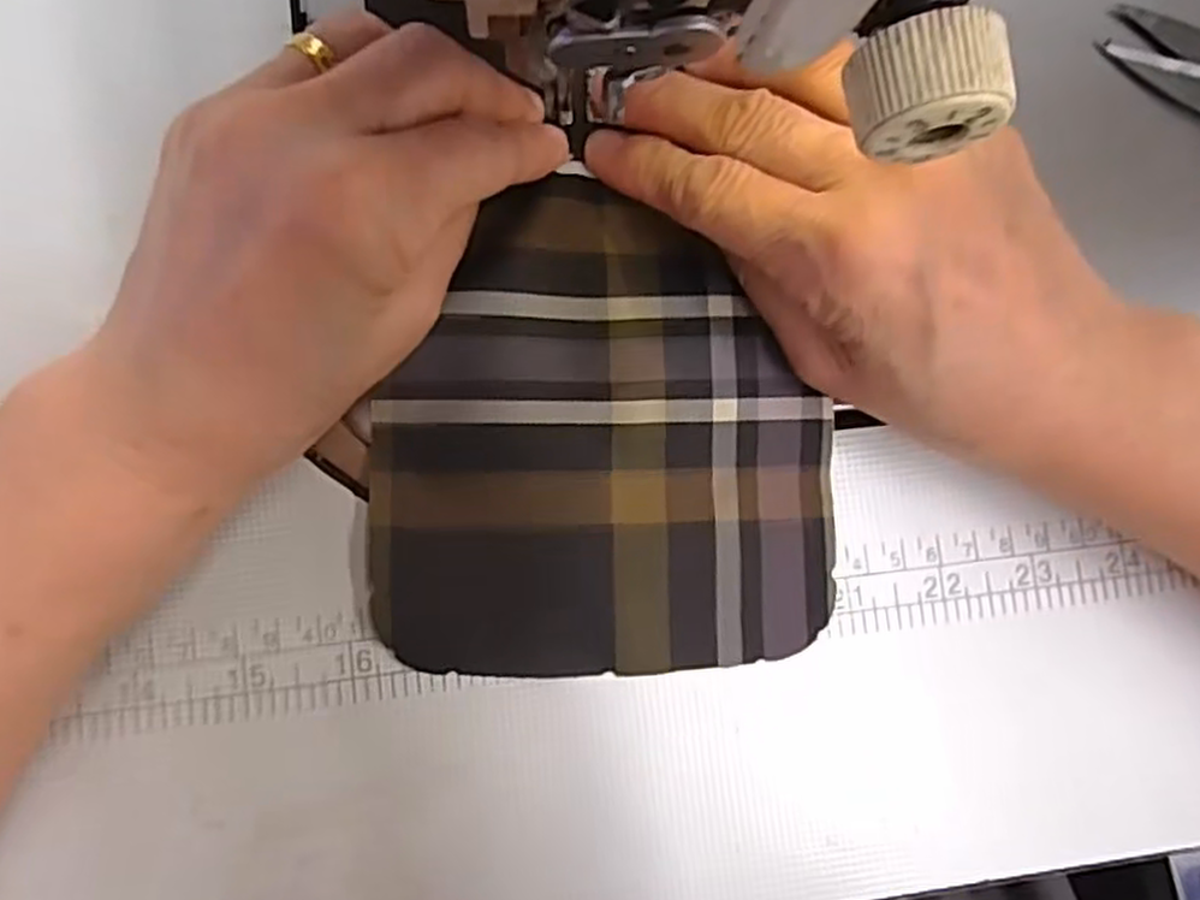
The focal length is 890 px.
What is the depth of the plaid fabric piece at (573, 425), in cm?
22.8
